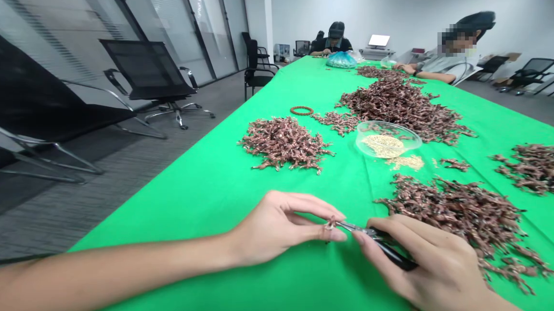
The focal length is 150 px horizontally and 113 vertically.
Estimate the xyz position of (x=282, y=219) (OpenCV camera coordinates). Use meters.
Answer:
(0.008, 0.092, 0.171)

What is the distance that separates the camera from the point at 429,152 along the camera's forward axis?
1.125ft

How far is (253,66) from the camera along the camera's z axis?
6.320 feet

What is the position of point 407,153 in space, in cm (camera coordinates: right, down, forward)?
(33.1, -0.5, 34.2)

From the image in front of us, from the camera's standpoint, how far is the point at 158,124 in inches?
71.47

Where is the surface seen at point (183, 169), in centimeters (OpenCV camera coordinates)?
(-17.5, 3.4, 32.4)

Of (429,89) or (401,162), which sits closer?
(401,162)

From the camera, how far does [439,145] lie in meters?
0.36

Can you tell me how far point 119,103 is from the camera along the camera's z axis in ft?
4.23

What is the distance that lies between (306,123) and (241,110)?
23.2 centimetres

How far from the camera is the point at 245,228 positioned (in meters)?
0.17

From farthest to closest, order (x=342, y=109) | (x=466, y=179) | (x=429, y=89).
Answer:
(x=429, y=89) → (x=342, y=109) → (x=466, y=179)

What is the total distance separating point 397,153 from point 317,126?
231mm

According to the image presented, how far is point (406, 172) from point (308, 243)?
10.80 inches

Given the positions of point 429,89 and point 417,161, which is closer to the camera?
point 417,161

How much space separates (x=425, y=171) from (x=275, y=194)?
34.8 cm

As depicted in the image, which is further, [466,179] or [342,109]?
[342,109]

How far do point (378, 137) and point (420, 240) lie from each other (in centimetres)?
32.8

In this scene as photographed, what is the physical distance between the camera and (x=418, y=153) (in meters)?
0.34

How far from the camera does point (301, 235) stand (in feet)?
0.53

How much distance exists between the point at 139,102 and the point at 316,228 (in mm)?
1954

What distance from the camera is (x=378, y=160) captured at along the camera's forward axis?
0.33m

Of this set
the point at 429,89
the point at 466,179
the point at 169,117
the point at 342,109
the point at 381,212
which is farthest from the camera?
the point at 169,117
